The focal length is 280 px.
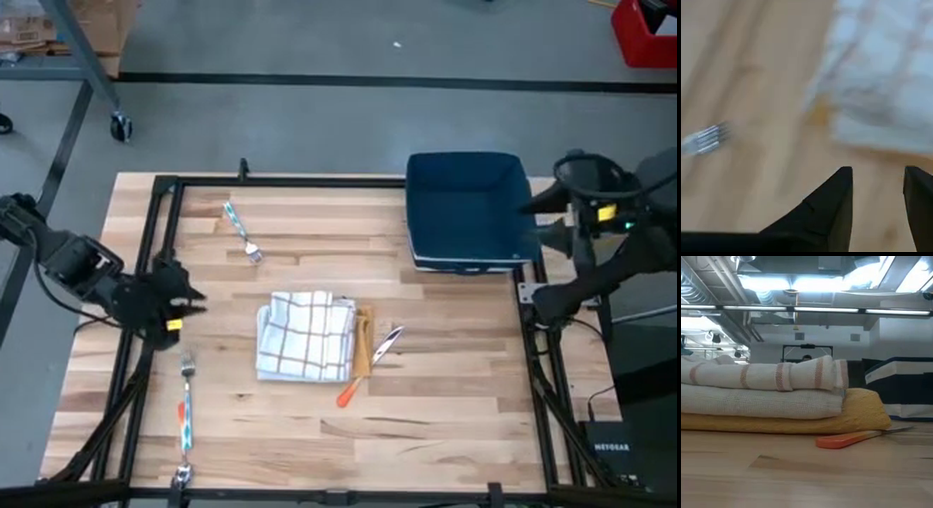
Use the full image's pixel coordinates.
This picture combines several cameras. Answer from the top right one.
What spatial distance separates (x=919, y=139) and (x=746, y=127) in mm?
207

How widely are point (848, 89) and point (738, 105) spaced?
162 mm

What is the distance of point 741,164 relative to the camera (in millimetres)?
339

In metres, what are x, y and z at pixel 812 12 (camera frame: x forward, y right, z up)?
(0.414, 0.010, 0.167)

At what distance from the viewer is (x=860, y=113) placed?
0.274 m

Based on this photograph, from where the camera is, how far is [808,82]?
0.370m

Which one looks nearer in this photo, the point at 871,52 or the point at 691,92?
the point at 871,52

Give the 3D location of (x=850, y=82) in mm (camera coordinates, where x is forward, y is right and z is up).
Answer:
(264, 43, 41)

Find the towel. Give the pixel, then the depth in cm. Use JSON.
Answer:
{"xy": [920, 69], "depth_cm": 28.2}

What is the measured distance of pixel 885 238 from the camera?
0.288m

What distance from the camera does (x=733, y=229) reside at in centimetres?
31.3

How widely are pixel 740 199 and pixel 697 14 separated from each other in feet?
0.927

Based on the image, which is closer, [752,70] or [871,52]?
[871,52]

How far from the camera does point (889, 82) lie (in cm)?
27.0

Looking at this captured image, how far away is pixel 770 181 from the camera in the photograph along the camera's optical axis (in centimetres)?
32.7

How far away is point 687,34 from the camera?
42.2cm

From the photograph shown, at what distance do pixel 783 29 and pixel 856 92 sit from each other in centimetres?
19.5

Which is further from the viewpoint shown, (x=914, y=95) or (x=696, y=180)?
(x=696, y=180)
